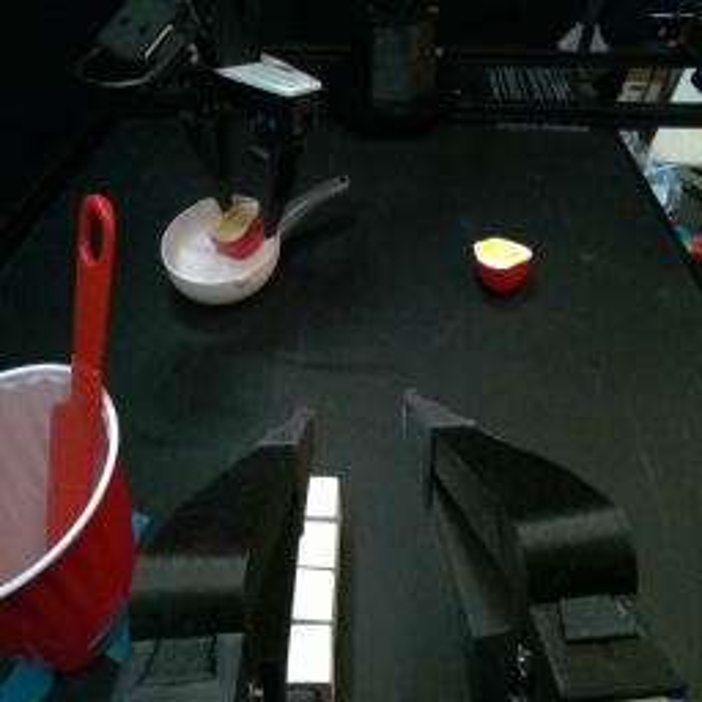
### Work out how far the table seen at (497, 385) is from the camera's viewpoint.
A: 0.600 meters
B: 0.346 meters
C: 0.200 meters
B: 0.346 meters

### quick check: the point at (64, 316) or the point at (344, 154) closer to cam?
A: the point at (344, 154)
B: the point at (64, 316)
B: the point at (64, 316)

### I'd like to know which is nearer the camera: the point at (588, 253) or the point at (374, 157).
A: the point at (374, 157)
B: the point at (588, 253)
B: the point at (588, 253)

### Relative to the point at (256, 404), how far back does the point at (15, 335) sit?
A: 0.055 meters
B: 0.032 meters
A: 0.055 meters

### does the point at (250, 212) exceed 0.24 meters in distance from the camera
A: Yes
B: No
A: Yes

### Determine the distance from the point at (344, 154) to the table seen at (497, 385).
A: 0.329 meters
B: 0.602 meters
A: 0.329 meters

